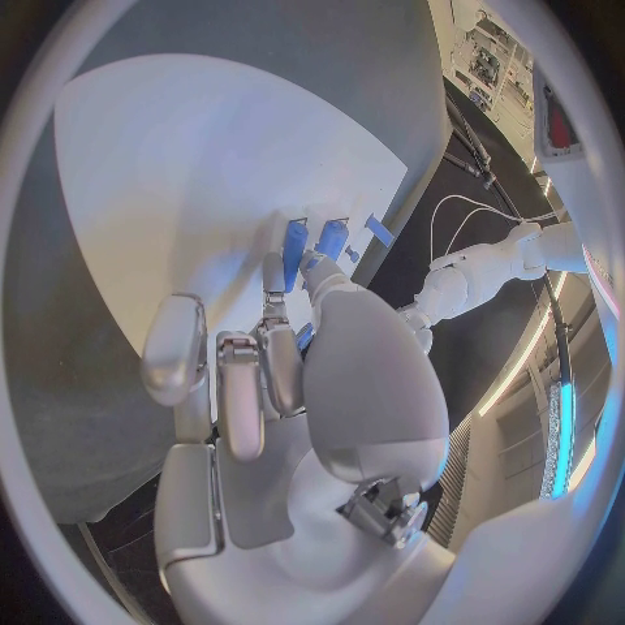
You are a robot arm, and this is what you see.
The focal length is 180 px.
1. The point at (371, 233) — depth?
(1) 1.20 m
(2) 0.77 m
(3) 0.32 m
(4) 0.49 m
3
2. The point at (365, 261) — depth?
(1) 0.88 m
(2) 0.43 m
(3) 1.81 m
2
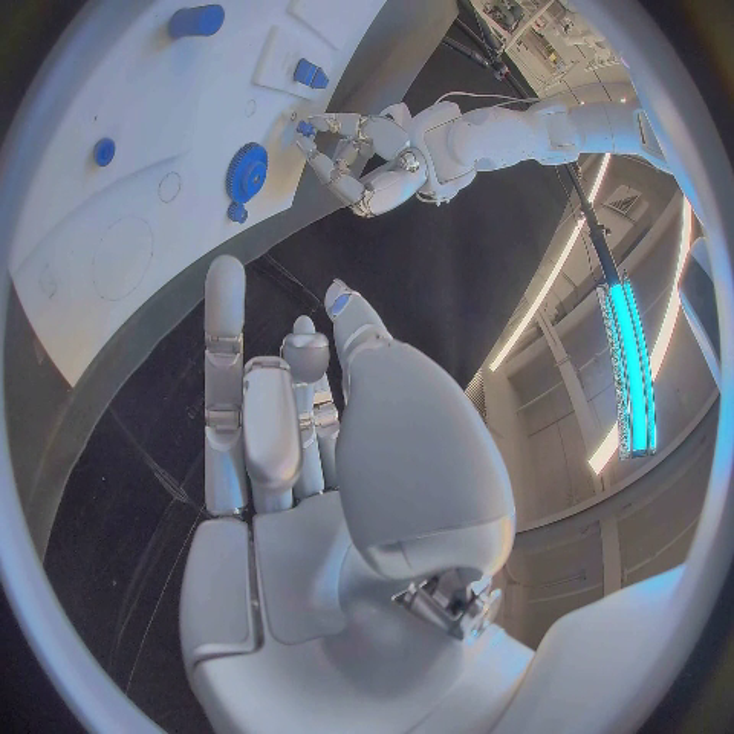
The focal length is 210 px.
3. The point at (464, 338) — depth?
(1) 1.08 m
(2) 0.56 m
1
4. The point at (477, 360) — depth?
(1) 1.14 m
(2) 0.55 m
1
